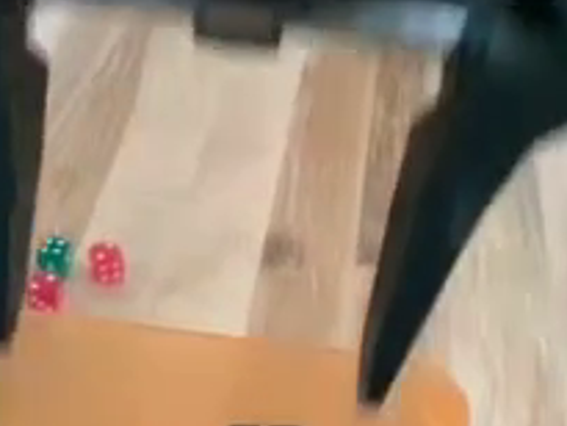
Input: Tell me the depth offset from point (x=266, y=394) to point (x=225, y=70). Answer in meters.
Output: 0.247 meters
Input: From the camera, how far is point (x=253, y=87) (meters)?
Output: 0.543 meters
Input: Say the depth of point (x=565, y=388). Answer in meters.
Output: 0.375 meters
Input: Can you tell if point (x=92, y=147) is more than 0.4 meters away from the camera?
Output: Yes
